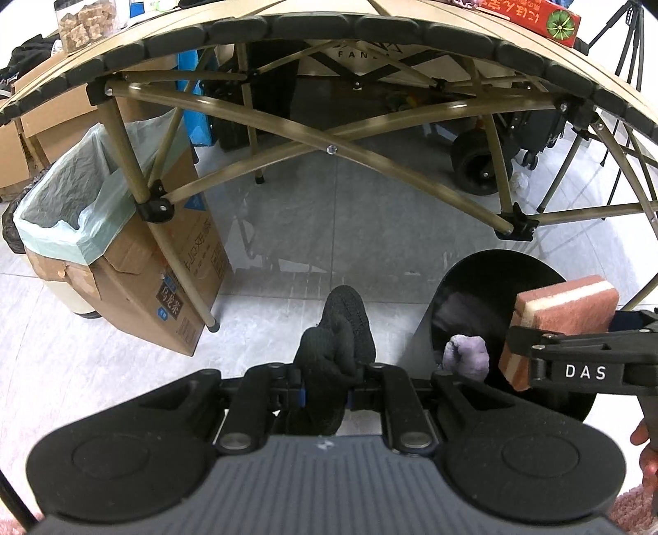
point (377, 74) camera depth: 23.2 inches
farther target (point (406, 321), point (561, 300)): point (406, 321)
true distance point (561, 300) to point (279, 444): 7.7 inches
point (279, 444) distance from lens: 2.3 inches
